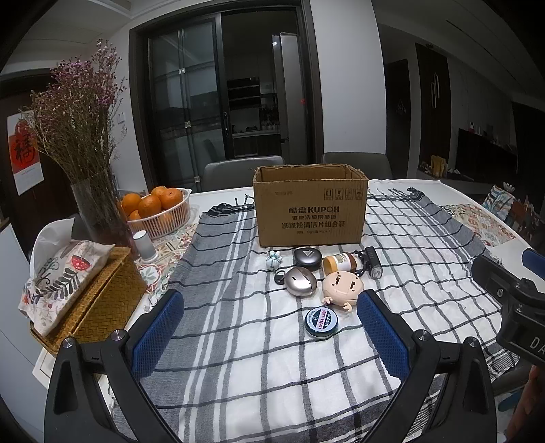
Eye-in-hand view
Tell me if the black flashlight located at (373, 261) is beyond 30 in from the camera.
no
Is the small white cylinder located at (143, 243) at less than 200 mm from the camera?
no
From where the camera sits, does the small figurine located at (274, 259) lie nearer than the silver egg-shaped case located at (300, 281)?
no
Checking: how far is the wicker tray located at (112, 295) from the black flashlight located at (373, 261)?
Straight line: 46.5 cm.
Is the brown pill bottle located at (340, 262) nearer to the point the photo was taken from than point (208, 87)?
yes
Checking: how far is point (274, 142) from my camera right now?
Roughly 330.8 cm.
